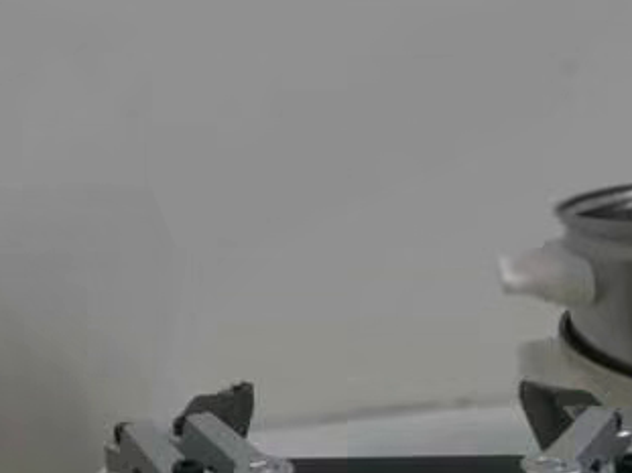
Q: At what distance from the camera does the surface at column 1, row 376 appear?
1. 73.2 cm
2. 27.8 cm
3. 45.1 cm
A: 1. 73.2 cm
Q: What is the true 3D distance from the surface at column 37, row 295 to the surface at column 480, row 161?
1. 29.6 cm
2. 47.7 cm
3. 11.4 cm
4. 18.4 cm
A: 2. 47.7 cm
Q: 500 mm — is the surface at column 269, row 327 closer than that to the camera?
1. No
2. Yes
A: 1. No
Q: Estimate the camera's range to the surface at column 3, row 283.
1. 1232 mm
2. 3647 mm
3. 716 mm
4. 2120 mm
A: 3. 716 mm
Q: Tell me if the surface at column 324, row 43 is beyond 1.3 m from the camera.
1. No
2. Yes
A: 1. No
